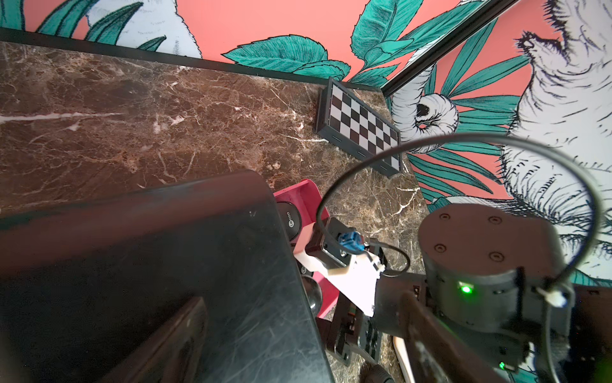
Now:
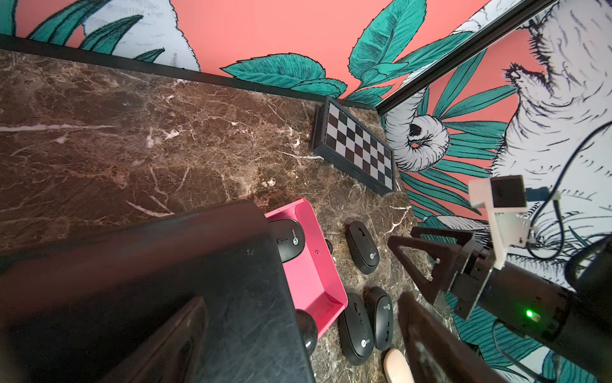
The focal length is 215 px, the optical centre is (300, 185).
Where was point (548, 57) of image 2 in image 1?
[564, 22]
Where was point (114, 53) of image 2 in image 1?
[118, 43]
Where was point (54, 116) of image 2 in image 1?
[66, 105]
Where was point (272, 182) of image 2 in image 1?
[277, 165]
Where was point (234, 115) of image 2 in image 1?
[237, 100]
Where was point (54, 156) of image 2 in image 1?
[68, 142]
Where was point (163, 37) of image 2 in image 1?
[164, 24]
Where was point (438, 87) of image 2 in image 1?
[446, 63]
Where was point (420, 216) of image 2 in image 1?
[429, 198]
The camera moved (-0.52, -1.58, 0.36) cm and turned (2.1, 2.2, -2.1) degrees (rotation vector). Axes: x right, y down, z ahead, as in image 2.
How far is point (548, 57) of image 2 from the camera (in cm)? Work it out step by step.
Same point in image 1: (564, 22)
Lens distortion: small, but non-square pixels can throw off triangulation
Estimated depth ≈ 46.1 cm
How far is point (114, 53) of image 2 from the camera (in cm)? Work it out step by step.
Same point in image 1: (118, 43)
Lens distortion: small, but non-square pixels can throw off triangulation
Estimated depth ≈ 30.0 cm
